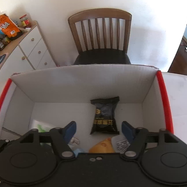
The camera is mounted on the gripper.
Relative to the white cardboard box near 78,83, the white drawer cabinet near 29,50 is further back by 38.7 cm.
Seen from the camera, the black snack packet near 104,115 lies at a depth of 17.4 cm.
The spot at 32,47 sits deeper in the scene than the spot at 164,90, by 47.3 cm.
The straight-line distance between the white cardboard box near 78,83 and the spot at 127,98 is 9.2 cm.
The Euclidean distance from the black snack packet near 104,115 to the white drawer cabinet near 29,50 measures 64.9 cm.
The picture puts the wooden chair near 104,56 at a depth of 81.4 cm.
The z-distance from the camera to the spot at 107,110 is 17.7 cm.
